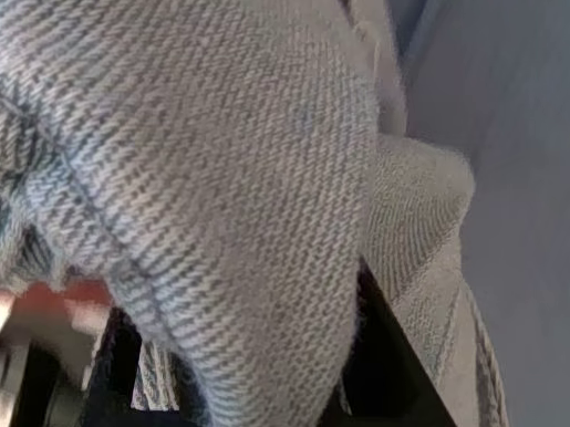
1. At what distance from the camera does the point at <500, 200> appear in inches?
16
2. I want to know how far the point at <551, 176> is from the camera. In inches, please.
16
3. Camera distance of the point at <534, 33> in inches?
15
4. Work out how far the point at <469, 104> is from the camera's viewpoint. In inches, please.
16
